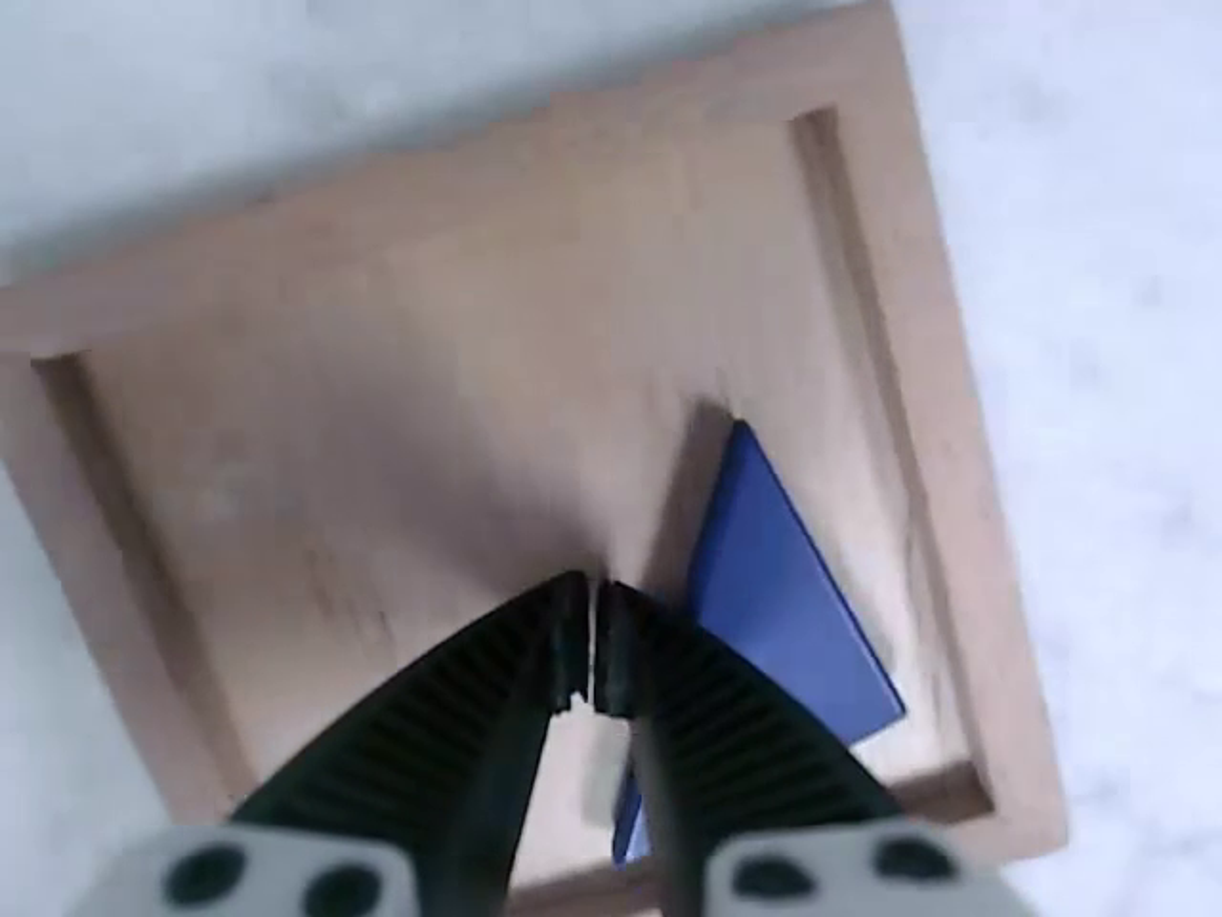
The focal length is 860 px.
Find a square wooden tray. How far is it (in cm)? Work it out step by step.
Location: (316, 421)
Opposite edges: (76, 618), (979, 422)
Span in pixels = sqrt((979 - 76)^2 + (618 - 422)^2) = 924 px
True span: about 13.0 cm
Depth = focal length * true span / span in pixels = 860 * 13.0 / 924 = 12.1 cm
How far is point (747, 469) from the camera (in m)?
0.123
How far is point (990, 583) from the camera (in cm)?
12.9
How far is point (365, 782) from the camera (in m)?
0.085
